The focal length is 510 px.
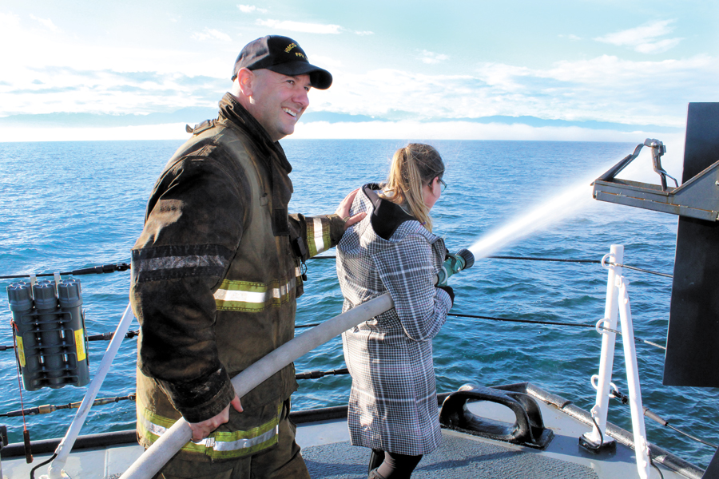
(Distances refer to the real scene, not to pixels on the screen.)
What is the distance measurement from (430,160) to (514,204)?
3550cm

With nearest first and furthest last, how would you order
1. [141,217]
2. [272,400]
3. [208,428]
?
[208,428] → [272,400] → [141,217]

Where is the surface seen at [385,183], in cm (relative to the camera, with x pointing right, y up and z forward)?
(15, 32, 288)

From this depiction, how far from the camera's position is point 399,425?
2688 millimetres

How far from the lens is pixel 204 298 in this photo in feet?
5.31

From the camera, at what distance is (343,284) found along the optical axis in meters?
2.90

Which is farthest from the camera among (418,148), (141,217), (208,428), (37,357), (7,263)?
(141,217)

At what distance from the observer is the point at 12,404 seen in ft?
33.1

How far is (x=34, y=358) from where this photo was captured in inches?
129

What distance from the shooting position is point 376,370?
8.83 feet

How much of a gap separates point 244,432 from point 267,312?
0.49 meters

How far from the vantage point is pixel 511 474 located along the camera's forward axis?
3.51m

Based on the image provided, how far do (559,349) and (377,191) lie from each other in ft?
35.6

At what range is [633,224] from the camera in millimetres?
30812

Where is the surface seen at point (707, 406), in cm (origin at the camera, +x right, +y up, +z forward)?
(674, -324, 980)

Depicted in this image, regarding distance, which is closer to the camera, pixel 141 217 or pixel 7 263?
pixel 7 263

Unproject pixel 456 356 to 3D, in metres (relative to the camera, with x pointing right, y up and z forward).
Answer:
(2.25, -2.71, 11.71)

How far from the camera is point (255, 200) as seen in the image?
1921mm

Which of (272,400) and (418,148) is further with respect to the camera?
(418,148)

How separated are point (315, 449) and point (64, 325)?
196cm

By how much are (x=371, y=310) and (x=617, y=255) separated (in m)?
1.99

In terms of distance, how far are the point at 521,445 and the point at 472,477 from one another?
0.58 metres

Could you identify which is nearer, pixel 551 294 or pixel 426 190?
pixel 426 190
